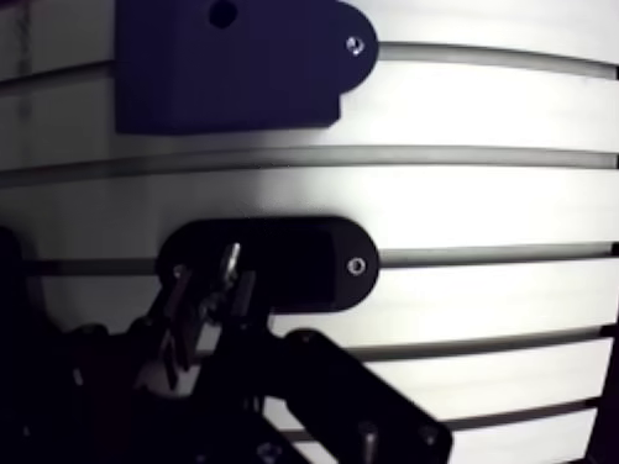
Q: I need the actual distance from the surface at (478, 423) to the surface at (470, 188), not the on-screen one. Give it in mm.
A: Roughly 140mm
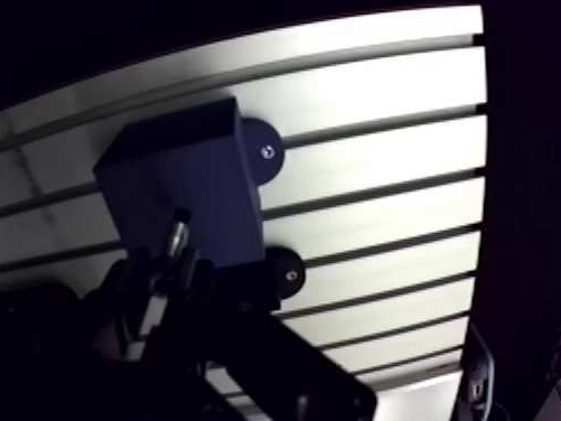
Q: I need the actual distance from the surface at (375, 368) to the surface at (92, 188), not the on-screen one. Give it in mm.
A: Roughly 317mm
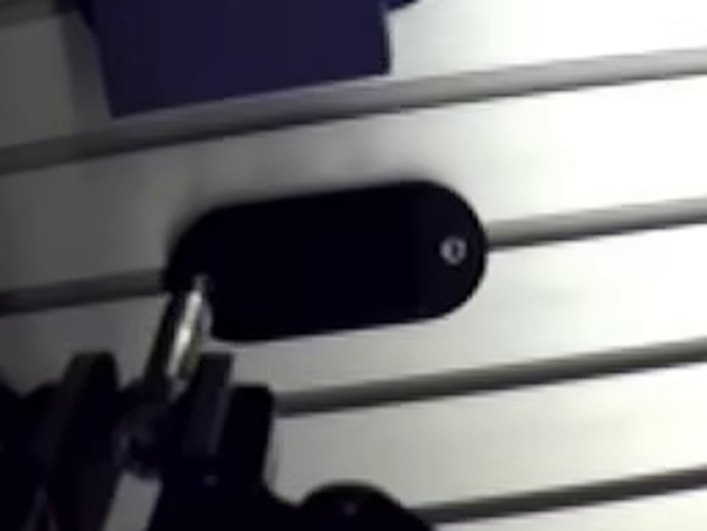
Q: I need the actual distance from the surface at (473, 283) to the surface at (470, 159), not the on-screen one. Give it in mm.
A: Roughly 40mm
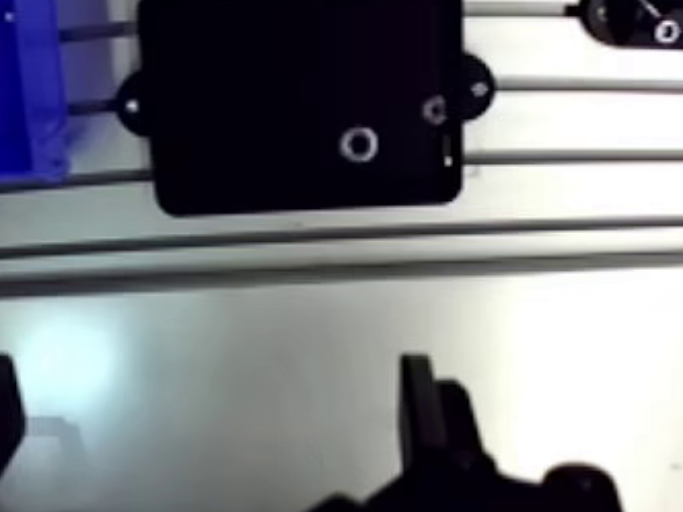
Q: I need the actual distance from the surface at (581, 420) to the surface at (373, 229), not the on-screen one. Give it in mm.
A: Roughly 232mm
